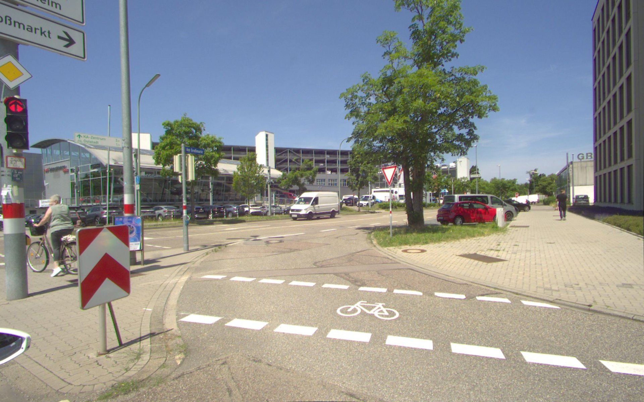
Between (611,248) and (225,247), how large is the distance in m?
12.2

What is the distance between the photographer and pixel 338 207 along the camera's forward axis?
33.4 metres

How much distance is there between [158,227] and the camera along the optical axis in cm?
2235

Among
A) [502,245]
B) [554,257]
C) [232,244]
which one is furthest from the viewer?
[232,244]

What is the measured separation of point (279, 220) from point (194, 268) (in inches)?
871

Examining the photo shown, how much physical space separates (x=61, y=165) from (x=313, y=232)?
49.7m

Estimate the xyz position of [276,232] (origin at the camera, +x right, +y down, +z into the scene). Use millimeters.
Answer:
(-2566, 1362, 18595)

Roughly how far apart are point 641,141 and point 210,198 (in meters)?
54.0

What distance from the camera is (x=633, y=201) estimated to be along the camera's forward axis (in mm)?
26731

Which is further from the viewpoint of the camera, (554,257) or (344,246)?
(344,246)

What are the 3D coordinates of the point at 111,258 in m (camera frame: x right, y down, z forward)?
(-2.17, 0.51, 3.39)

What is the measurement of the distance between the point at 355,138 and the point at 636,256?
12.1 m

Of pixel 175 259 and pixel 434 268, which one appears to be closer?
pixel 434 268

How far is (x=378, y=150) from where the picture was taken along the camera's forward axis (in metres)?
17.3

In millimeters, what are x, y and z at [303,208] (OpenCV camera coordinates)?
(-1693, 126, 29586)

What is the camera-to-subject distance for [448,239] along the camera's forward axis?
12563 mm

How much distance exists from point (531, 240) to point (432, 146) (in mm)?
4977

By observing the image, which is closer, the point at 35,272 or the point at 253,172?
the point at 35,272

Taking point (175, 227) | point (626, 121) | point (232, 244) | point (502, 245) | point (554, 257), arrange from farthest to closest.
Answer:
point (626, 121)
point (175, 227)
point (232, 244)
point (502, 245)
point (554, 257)

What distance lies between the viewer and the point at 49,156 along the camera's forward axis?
169 feet

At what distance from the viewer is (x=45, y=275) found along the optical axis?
23.9 feet

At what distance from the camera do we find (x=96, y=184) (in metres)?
52.9

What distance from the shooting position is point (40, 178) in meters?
60.9
